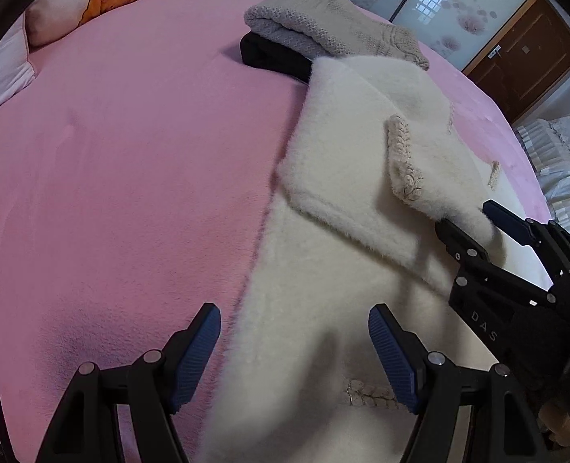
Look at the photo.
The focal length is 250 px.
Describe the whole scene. A cream, fleecy garment lies partly folded on a pink fabric-covered surface, with grey textured and black fabric items behind it. Black gripper fingers reach in from the bottom of the view, and a black jointed mechanism is on the right.
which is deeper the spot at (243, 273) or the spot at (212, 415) I'd go with the spot at (243, 273).
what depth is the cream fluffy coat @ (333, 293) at Roughly 15.4 cm.
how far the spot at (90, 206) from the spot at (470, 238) 26.0 cm or so.
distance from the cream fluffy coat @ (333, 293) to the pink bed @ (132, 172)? 16.6 cm or so.
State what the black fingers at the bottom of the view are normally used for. They are normally used for grasping and holding objects.
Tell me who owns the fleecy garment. Can't tell from the photo.
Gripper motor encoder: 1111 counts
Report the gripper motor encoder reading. The gripper motor encoder reads 1111 counts.
